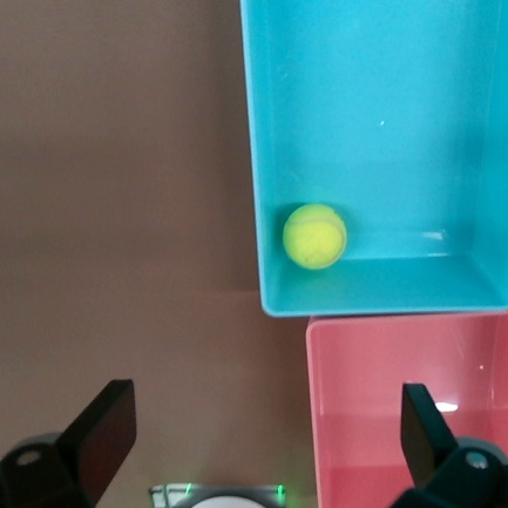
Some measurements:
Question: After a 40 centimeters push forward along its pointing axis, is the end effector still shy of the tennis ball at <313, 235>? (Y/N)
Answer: N

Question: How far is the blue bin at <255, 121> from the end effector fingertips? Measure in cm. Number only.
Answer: 24.0

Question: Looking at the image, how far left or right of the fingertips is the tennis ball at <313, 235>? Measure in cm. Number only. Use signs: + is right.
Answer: 2.5

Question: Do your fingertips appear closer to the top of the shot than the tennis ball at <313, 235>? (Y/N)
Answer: N

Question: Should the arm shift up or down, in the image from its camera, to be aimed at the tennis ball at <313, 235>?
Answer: up

